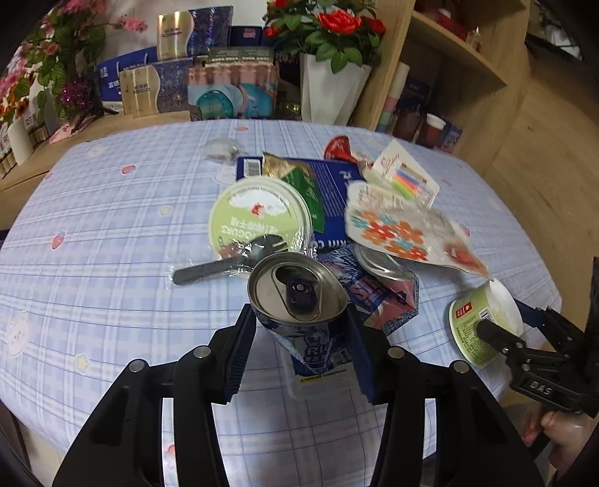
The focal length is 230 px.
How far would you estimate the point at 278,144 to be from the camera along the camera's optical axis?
1.213 feet

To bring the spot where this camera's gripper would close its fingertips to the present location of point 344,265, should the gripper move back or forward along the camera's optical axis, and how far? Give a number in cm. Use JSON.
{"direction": "forward", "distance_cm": 3.2}

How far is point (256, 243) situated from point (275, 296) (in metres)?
0.070

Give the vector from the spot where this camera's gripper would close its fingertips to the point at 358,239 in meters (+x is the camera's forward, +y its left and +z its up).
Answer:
(0.038, -0.045, 0.042)

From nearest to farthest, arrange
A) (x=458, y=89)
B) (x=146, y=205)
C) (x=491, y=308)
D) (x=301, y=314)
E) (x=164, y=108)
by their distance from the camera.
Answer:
(x=301, y=314)
(x=491, y=308)
(x=146, y=205)
(x=164, y=108)
(x=458, y=89)

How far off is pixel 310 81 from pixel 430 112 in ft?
1.807

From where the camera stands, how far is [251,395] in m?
0.139

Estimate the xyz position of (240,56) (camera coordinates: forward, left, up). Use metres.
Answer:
(0.432, 0.151, 0.502)

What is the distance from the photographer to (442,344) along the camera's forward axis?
7.26 inches

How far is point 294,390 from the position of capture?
0.147 meters

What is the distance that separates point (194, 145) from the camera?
1.102 ft

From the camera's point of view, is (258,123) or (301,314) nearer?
(301,314)

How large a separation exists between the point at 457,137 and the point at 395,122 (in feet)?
0.868

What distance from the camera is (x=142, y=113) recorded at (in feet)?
1.587

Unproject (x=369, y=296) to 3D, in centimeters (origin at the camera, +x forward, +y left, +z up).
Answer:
(14.2, -4.6, -3.1)

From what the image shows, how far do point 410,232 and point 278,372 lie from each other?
6.43 inches

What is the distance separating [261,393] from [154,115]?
72.1 centimetres

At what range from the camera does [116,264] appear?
18.0cm

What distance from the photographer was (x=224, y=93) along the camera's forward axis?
0.389 metres

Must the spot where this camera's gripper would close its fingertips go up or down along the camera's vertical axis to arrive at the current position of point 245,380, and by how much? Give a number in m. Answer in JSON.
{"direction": "down", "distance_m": 0.061}

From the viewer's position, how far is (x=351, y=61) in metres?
0.315

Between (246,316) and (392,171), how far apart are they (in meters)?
0.254

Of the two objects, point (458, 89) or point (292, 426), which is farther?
point (458, 89)

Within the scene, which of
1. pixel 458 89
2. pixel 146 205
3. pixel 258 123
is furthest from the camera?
pixel 458 89

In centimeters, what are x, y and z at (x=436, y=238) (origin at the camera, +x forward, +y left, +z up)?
(18.9, -13.1, 1.0)

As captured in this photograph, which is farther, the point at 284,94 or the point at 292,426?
the point at 284,94

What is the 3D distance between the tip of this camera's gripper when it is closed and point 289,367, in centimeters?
6.1
